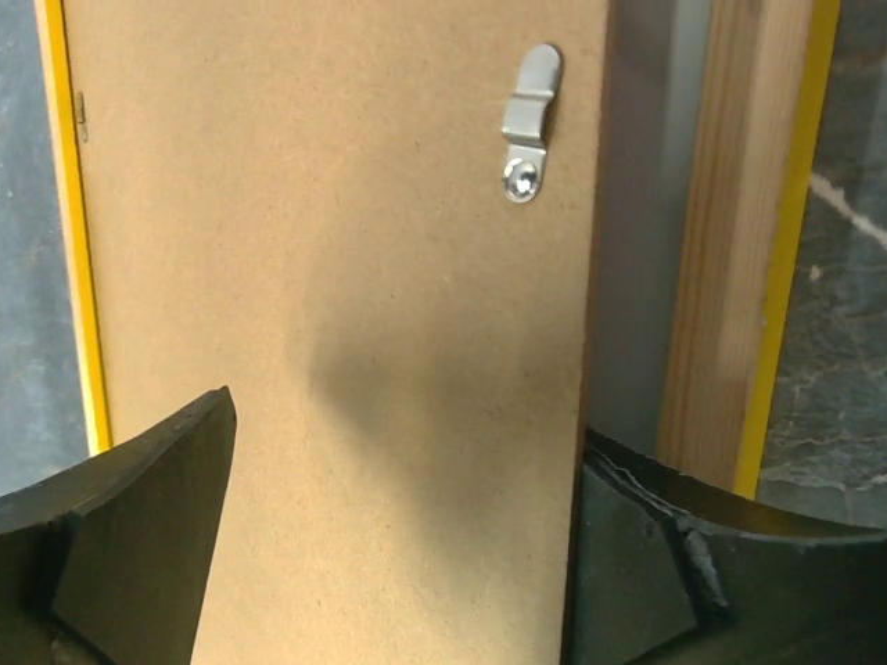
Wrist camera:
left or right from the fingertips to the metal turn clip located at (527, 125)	right
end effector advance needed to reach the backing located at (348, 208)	4.2 centimeters
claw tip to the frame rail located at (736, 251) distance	8.7 centimeters
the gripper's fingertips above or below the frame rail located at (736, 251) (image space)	below
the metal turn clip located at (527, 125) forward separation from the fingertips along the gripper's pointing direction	2.0 centimeters
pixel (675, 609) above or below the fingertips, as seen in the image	below
